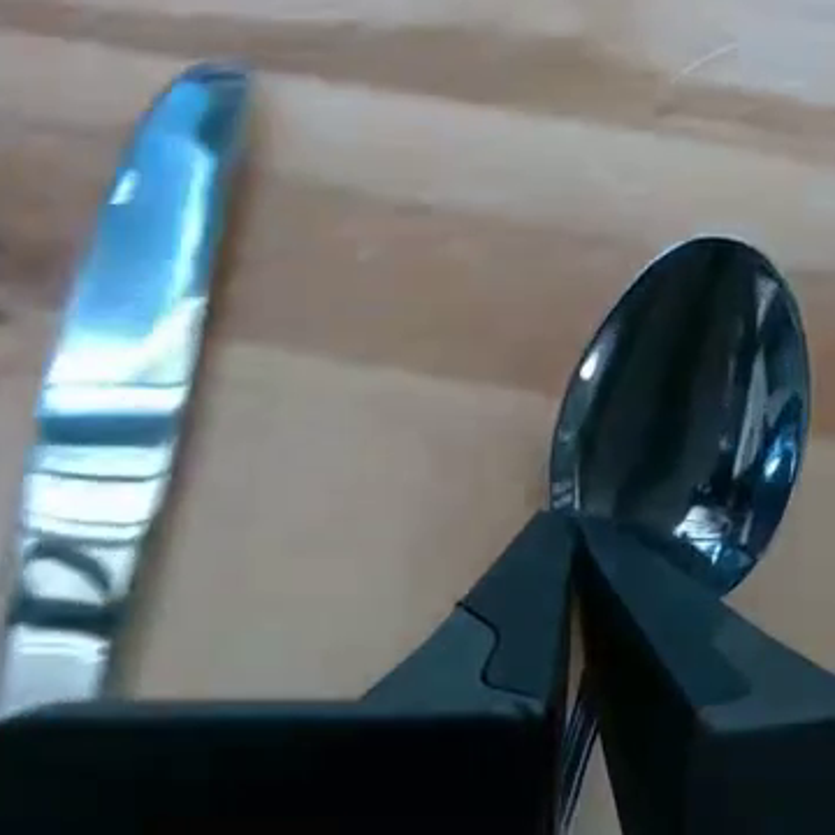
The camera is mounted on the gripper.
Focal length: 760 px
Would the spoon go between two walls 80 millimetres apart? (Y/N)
Y
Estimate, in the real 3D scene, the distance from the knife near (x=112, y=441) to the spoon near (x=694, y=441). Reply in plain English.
They're about 84 millimetres apart.
